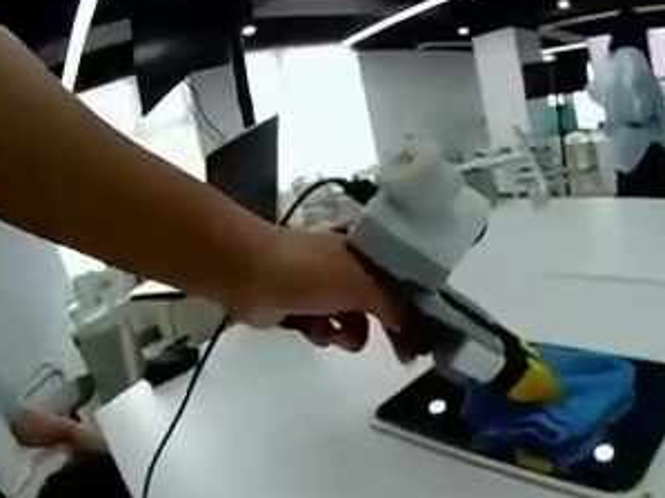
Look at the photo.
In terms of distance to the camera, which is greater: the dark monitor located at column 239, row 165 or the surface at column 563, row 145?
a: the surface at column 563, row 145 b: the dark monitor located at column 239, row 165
a
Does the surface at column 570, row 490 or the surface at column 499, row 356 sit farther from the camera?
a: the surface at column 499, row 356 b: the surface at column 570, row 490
a
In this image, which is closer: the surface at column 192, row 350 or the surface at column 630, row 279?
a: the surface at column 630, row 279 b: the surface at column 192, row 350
a
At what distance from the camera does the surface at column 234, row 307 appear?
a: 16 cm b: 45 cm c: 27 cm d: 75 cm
c
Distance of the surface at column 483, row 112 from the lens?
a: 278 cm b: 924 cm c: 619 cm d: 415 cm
c
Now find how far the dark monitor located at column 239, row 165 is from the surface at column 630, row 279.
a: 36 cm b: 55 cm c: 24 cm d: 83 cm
d
